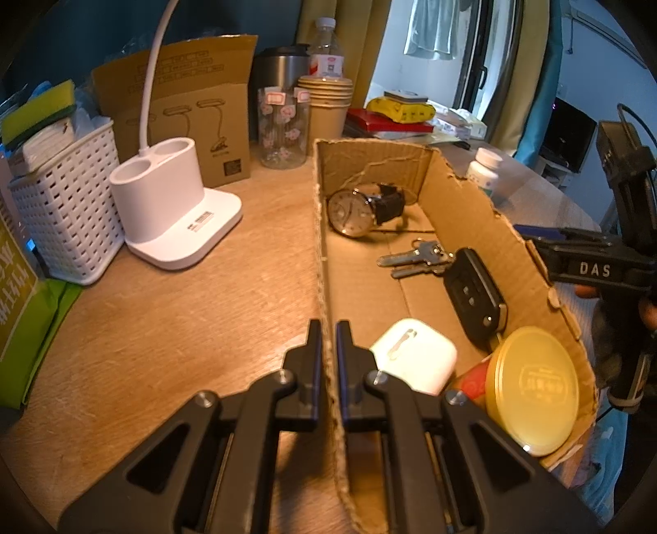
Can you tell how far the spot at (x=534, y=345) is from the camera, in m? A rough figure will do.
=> 0.08m
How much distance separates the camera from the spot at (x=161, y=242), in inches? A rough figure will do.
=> 7in
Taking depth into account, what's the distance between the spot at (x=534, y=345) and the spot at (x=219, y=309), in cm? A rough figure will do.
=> 18cm
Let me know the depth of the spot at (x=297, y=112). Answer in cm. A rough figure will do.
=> 25cm
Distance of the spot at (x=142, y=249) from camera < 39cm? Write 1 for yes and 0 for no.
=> 1
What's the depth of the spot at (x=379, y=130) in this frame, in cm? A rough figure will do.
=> 40cm
